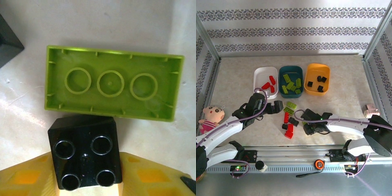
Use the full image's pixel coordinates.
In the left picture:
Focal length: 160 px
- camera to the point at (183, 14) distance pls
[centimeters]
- 8.5cm
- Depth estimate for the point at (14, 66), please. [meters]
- 0.089m
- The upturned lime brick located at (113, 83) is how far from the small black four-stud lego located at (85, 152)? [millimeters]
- 35mm
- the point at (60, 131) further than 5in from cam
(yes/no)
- no
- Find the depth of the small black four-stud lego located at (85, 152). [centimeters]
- 7.4cm
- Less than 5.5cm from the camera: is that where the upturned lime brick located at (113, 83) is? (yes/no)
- no
